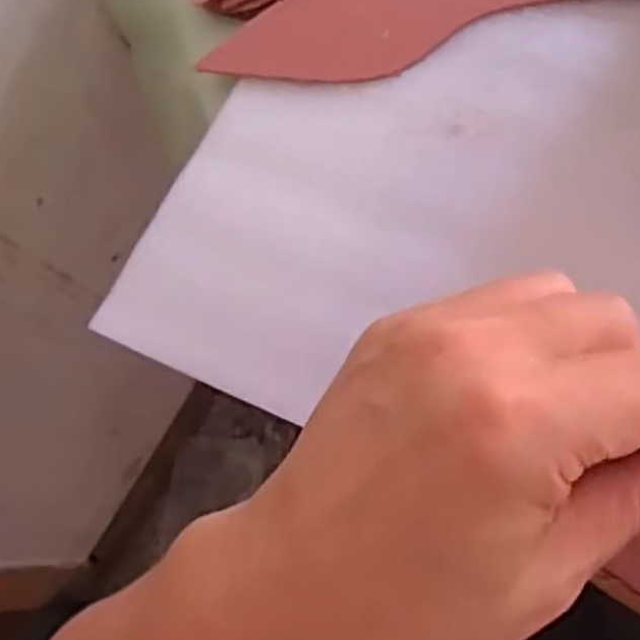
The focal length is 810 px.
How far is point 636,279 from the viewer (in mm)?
329

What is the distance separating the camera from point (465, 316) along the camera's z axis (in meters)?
0.215

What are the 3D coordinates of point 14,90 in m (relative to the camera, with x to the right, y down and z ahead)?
(-0.197, -0.153, 0.549)

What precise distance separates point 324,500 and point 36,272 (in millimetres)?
502

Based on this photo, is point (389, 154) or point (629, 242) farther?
point (389, 154)

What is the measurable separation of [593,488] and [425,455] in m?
0.056

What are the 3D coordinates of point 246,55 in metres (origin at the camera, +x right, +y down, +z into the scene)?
(-0.036, -0.133, 0.399)

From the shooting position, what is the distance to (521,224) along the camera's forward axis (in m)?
0.343

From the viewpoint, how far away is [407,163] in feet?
1.188

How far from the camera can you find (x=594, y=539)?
213mm

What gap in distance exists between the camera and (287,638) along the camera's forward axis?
21.3cm

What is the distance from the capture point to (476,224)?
0.349 metres

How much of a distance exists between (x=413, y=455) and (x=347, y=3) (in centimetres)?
27.9

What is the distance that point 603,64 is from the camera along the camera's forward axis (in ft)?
1.135

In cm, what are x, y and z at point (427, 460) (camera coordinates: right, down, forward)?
(2.6, 3.2, 19.3)

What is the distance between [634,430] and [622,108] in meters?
0.199

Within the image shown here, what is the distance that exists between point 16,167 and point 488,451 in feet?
1.598

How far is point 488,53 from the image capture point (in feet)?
1.193

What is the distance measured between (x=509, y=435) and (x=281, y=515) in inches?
2.62
